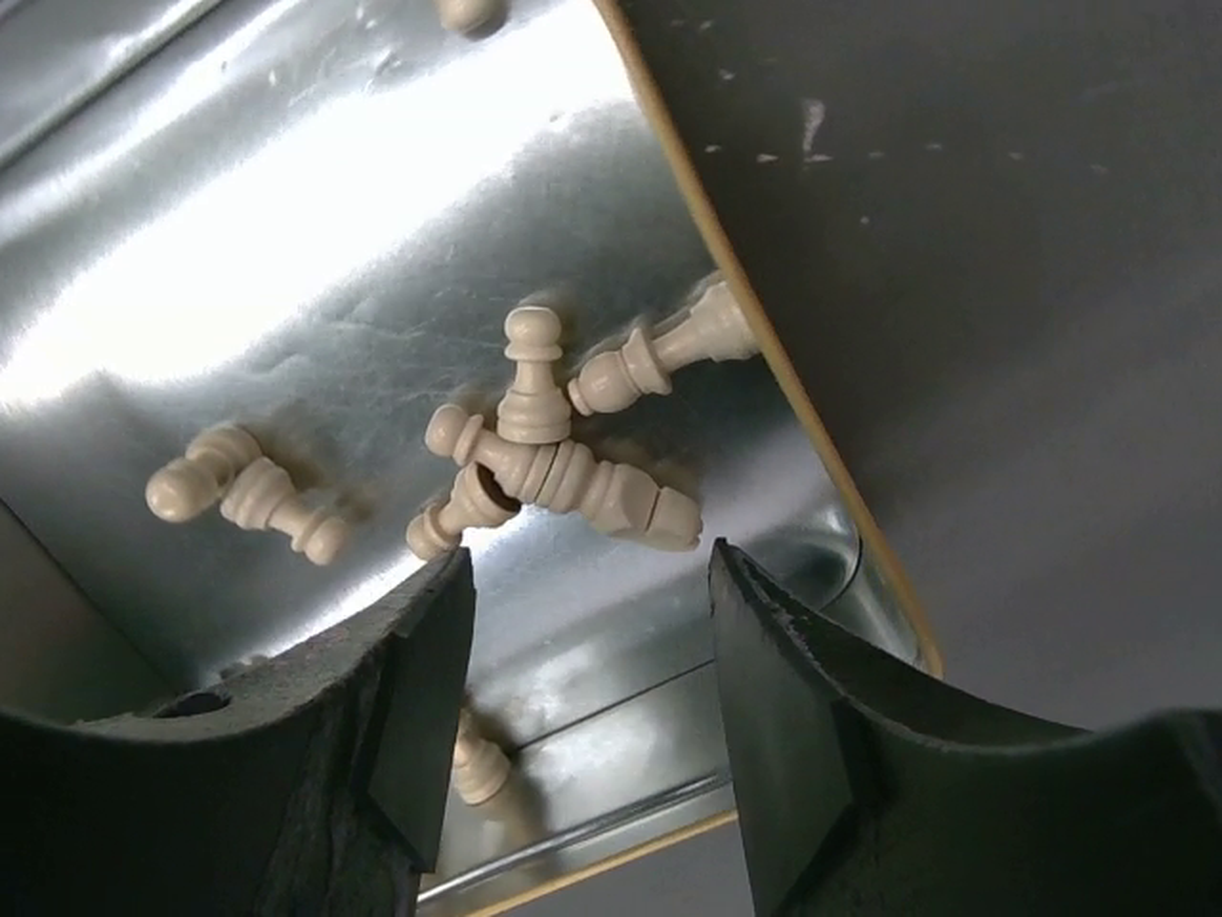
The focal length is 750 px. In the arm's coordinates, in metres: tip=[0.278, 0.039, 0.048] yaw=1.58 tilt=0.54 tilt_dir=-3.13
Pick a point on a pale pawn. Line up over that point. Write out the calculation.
Pale pawn: pixel (260, 501)
Spot straight below the gripper: (593, 524)
Error right in the image ≈ -0.074 m
Error up in the image ≈ 0.006 m
Image right, in the arm's axes = (cos(yaw), sin(yaw)) = (cos(1.58), sin(1.58)) = (-0.009, 1.000)
Image up, in the arm's axes = (-sin(yaw), cos(yaw)) = (-1.000, -0.009)
Move = error right × image right + error up × image up = -0.074 × (-0.009, 1.000) + 0.006 × (-1.000, -0.009) = (-0.005, -0.074) m
Goal = tip + move = (0.278, 0.039) + (-0.005, -0.074) = (0.273, -0.035) m
Distance to move = √((-0.005)² + (-0.074)²) = 0.074 m
Already lined up (within 0.02 m)? 0.074 ≥ 0.02, so no
